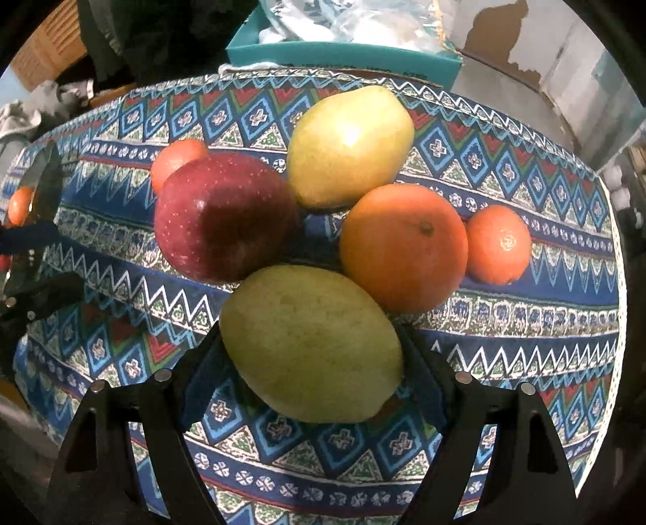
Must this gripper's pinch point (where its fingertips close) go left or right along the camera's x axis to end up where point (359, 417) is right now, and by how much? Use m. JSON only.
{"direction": "right", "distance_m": 0.019}

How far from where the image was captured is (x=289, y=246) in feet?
0.502

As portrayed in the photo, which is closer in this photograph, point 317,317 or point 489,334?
point 317,317

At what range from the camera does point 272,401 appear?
3.46 inches

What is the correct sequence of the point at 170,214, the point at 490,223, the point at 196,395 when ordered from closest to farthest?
the point at 196,395 → the point at 170,214 → the point at 490,223

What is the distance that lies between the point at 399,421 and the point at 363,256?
0.330 ft

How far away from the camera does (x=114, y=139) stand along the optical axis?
0.544 feet

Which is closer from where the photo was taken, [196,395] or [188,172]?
[196,395]

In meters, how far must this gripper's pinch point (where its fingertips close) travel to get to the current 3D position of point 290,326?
0.049

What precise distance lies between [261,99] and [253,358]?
0.188m

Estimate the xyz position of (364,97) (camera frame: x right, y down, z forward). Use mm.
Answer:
(27, -84, 105)

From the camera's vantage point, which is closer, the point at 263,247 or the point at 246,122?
the point at 263,247

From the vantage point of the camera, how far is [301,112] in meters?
0.163

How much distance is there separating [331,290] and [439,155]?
5.72 inches

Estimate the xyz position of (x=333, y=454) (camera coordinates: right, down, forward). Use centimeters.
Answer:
(1.2, 11.1, 11.1)

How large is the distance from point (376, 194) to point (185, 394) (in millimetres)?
112

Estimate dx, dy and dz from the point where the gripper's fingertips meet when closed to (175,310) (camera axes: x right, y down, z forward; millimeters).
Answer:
(-89, -5, 12)

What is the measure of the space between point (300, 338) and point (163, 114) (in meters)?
0.234

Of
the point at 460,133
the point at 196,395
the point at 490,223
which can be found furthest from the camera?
the point at 460,133

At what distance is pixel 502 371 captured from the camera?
119 mm

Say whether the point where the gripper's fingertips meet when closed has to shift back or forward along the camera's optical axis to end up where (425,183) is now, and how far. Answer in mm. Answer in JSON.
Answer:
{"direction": "forward", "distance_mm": 28}

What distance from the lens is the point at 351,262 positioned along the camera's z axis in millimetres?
114

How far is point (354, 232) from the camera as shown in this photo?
112 millimetres

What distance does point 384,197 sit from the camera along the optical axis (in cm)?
10.8

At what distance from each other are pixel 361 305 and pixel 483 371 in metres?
0.112

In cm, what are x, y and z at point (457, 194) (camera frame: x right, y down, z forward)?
(10.6, -4.9, 15.5)

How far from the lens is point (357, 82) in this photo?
0.157 m
